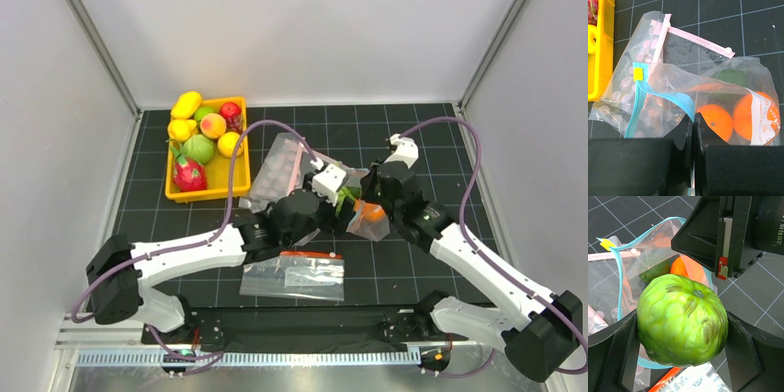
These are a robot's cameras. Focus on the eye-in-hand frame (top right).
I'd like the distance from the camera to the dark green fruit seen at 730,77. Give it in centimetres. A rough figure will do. 33 centimetres
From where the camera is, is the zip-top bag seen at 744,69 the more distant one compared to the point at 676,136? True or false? true
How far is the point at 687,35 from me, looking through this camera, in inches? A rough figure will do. 16 inches
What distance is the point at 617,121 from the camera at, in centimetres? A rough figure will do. 42 centimetres
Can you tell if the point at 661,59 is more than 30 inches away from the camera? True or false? false
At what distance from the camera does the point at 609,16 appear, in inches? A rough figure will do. 19 inches
